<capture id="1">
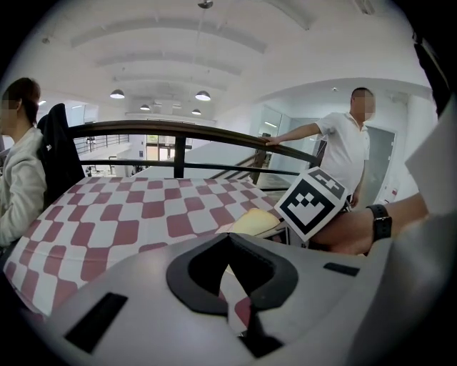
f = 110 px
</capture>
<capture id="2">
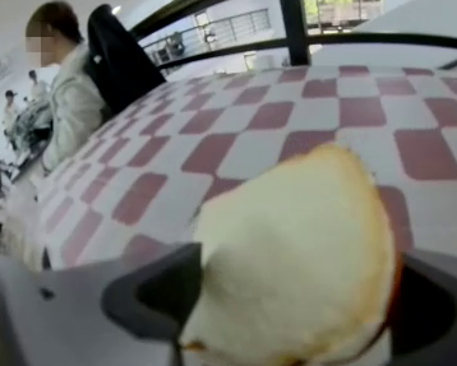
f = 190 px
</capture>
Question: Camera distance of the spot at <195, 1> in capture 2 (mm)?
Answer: Approximately 458 millimeters.

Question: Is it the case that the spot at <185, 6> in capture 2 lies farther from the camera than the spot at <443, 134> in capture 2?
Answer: Yes.

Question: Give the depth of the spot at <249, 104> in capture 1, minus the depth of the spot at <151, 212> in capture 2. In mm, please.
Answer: 2591 millimeters.

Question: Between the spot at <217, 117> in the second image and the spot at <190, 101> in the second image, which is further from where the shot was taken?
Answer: The spot at <190, 101> in the second image.

